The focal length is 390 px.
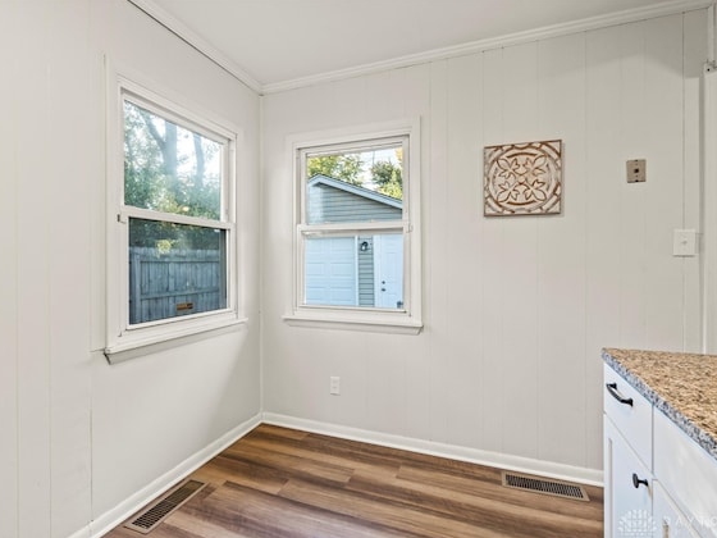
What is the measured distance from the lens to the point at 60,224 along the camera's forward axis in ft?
5.17

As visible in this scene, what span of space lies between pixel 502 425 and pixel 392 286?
108 cm

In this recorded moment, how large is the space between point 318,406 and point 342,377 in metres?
0.30

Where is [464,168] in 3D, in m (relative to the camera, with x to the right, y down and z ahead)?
(0.65, -0.62, 2.42)

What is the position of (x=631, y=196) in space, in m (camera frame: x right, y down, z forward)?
(1.47, -0.39, 2.12)

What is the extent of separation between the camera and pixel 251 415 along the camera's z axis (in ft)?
9.33

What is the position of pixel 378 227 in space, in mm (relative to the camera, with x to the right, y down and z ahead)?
(132, -280, 2627)

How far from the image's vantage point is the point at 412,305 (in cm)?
255

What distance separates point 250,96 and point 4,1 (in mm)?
1532

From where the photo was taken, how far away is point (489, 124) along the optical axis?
7.73 feet

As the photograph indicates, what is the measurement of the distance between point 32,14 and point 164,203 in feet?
3.00

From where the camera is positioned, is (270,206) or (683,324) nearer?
(683,324)

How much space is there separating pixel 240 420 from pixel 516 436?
1817 millimetres

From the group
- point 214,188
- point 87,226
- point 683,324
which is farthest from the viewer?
point 214,188

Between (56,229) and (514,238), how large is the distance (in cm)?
228

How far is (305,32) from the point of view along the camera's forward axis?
2235 mm

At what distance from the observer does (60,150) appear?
5.19 ft

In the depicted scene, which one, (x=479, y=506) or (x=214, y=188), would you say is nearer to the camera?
(x=479, y=506)

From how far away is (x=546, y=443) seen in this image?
228 cm

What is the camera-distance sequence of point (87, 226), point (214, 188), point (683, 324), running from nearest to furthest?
point (87, 226), point (683, 324), point (214, 188)

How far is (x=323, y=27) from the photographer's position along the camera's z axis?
86.1 inches

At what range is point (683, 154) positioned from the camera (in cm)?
205

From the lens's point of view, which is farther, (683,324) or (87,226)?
(683,324)
